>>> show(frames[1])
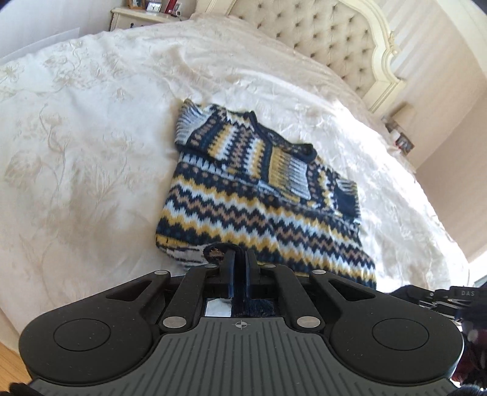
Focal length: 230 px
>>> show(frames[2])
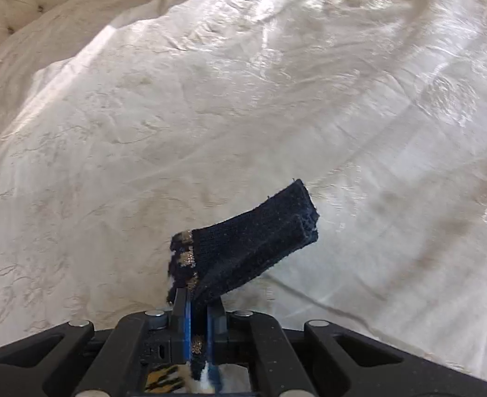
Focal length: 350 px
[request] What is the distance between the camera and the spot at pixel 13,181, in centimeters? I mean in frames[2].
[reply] Approx. 52.8 cm.
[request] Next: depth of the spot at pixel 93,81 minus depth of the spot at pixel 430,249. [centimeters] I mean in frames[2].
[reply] Approx. 47.0 cm.
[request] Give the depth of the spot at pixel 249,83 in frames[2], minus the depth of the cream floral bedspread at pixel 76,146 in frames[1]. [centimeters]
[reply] 18.3 cm.
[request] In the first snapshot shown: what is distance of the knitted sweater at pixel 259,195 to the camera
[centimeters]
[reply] Approx. 35.0 cm.
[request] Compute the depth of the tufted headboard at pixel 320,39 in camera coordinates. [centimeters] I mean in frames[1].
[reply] Approx. 124.0 cm.
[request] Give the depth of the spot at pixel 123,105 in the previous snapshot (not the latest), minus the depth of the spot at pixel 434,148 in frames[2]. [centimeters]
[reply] 13.4 cm.
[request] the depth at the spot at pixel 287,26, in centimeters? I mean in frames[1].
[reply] Approx. 129.0 cm.
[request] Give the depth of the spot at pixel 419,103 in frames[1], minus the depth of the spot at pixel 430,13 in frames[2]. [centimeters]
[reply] 111.5 cm.
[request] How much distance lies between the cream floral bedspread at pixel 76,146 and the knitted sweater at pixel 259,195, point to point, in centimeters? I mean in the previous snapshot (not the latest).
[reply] Approx. 27.8 cm.
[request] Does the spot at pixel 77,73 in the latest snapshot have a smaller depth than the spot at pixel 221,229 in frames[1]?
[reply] No.
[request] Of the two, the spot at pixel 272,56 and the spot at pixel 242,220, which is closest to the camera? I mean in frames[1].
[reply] The spot at pixel 242,220.
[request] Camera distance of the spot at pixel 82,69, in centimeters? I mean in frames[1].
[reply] Approx. 31.4 cm.
